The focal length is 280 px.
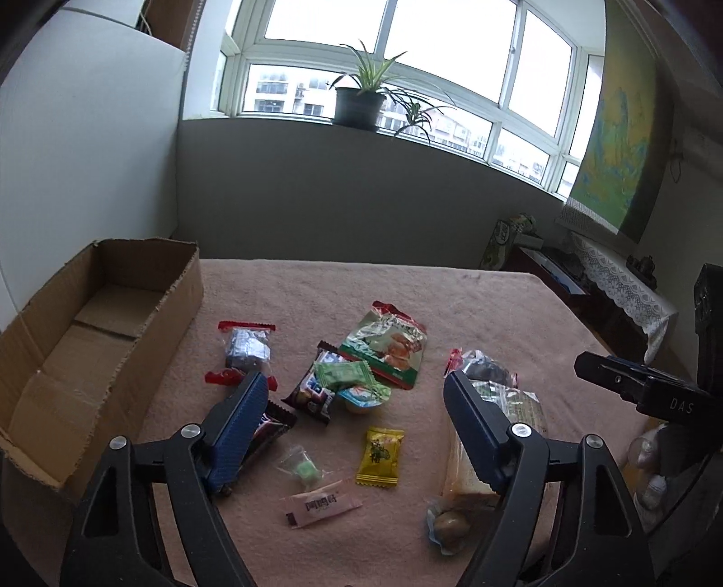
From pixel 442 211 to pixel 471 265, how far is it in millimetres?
300

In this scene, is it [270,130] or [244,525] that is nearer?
[244,525]

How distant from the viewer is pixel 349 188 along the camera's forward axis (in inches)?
30.27

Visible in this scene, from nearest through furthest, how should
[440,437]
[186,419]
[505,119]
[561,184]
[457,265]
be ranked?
[186,419], [440,437], [457,265], [505,119], [561,184]

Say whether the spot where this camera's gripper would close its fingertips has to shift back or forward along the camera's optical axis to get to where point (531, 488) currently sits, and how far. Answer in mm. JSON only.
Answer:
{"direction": "back", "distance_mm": 85}

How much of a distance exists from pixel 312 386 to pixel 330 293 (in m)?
0.154

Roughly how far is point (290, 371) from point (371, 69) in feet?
2.628

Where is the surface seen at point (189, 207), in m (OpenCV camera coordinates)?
(-0.483, -0.268, 0.670)

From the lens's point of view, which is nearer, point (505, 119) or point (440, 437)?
point (440, 437)

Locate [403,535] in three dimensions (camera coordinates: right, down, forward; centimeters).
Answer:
(3.0, 15.3, 13.1)

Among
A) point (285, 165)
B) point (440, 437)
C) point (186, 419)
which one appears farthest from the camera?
point (285, 165)

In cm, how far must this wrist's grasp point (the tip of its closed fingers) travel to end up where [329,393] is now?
8.2

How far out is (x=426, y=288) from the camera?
395 millimetres

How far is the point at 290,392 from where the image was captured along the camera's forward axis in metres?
0.215

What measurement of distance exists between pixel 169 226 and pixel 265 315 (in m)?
0.589

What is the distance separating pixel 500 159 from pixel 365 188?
1.459 m

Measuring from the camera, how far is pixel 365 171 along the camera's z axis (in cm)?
75.0

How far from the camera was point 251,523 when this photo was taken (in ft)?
0.395

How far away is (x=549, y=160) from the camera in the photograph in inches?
65.44

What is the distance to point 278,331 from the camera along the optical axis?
0.878 feet

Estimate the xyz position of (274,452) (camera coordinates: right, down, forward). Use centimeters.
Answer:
(-5.7, 10.6, 16.7)

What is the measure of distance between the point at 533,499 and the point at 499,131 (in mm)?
2062

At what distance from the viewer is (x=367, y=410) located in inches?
7.87

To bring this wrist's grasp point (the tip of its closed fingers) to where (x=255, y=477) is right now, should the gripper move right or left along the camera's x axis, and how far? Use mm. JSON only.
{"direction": "left", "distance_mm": 66}

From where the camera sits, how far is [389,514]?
5.65 inches

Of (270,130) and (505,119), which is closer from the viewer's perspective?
(270,130)

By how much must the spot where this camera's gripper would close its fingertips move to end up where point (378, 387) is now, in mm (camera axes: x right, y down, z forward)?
(19, 38, 93)
